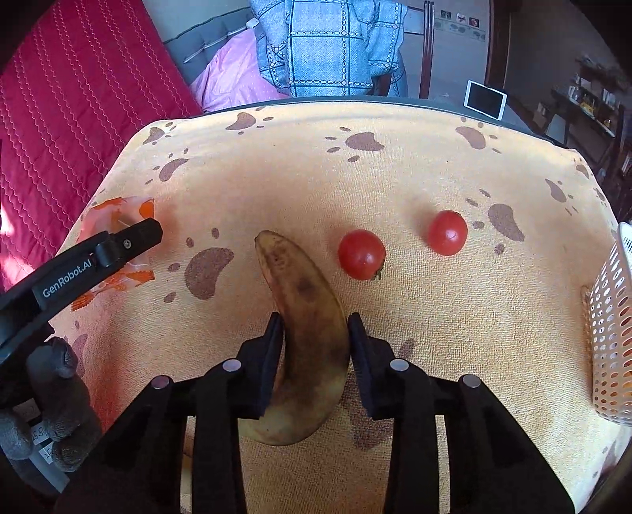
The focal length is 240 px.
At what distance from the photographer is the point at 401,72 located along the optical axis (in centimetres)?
54.5

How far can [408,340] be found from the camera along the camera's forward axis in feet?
0.409

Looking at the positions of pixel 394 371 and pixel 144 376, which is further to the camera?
pixel 144 376

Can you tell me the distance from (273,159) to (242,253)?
0.114m

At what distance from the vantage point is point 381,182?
0.639 ft

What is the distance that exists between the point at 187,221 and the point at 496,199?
0.938 feet

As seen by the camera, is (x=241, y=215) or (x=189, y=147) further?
(x=189, y=147)

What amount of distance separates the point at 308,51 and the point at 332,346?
1.843 ft

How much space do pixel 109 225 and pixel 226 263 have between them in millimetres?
92

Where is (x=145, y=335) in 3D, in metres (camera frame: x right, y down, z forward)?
(-0.122, 0.056, 0.141)

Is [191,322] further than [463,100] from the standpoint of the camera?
No

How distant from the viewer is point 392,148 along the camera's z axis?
0.223 m

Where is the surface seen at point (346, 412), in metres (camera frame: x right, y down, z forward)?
(0.017, 0.079, 0.107)

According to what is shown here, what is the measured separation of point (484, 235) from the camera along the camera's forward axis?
0.508ft

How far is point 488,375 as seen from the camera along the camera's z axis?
4.07 inches

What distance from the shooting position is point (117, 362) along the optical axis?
0.129 metres

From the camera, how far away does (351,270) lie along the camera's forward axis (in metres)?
0.140

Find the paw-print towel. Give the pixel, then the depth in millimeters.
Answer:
[434,335], 123 millimeters
